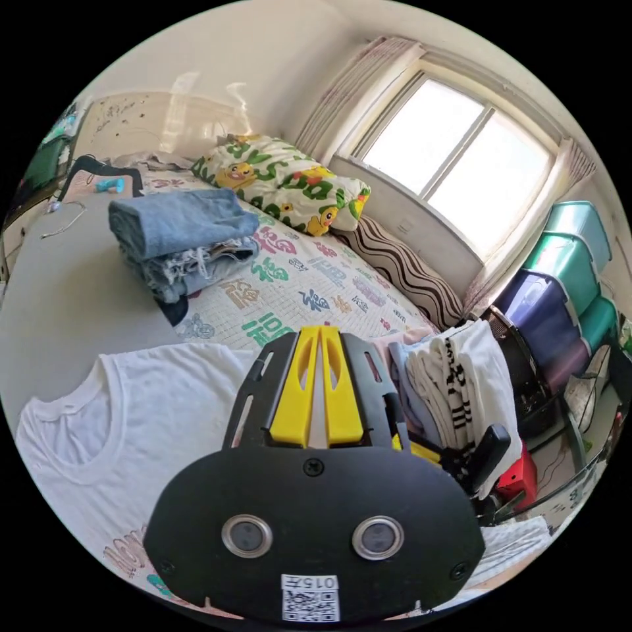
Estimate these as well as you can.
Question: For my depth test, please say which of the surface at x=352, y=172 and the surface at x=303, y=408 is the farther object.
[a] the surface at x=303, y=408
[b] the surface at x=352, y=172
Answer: b

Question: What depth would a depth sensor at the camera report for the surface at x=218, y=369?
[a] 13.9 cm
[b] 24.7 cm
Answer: b

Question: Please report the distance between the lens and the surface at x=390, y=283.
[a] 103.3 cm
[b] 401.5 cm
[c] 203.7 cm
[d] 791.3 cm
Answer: a

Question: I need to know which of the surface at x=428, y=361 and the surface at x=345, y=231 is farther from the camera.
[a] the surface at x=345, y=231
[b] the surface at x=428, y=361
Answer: a

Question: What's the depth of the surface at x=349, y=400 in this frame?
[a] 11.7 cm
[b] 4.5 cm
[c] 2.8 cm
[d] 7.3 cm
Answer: d

